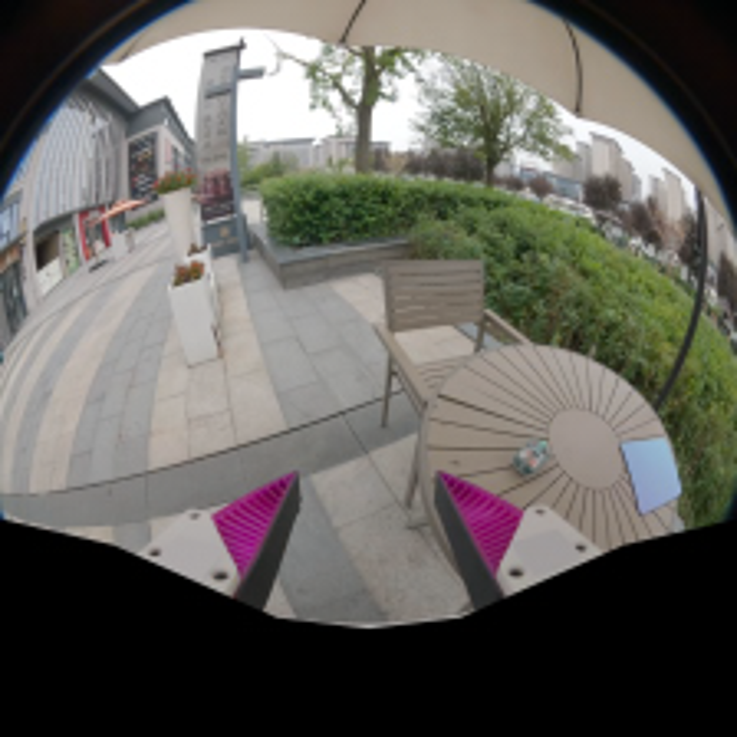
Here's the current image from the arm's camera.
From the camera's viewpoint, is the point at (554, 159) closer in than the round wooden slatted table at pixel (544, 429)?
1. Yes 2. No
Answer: 2
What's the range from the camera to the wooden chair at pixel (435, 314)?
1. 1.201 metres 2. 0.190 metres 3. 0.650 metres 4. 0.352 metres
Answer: 1
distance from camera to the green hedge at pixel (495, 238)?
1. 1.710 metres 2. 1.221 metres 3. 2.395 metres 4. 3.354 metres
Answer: 3
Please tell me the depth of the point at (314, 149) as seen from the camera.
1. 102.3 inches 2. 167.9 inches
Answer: 2
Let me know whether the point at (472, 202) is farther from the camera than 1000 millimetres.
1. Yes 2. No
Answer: 1
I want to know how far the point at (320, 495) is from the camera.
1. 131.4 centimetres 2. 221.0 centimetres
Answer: 1
